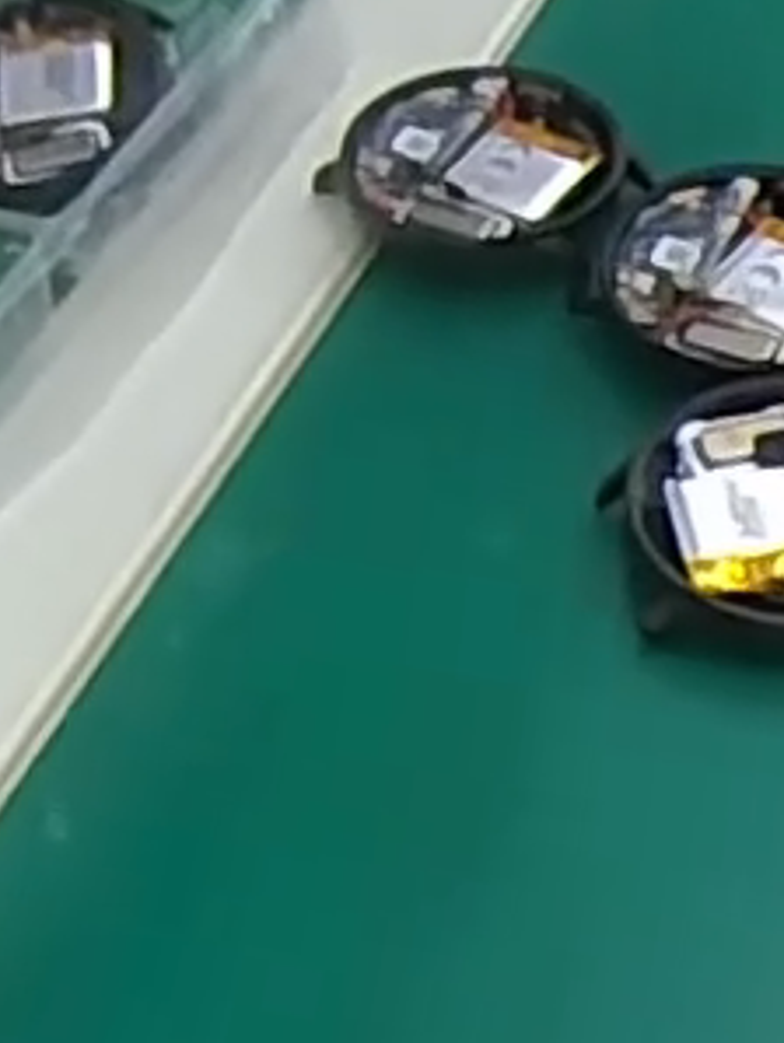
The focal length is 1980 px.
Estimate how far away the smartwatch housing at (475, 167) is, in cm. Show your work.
Opposite edges: (316, 173), (640, 173)
Physical size ≈ 5.2 cm
Size in pixels = 640 - 316 = 324 px
Distance from the camera = focal length · physical size / size in pixels = 1980 · 5.2 / 324 = 31.8 cm
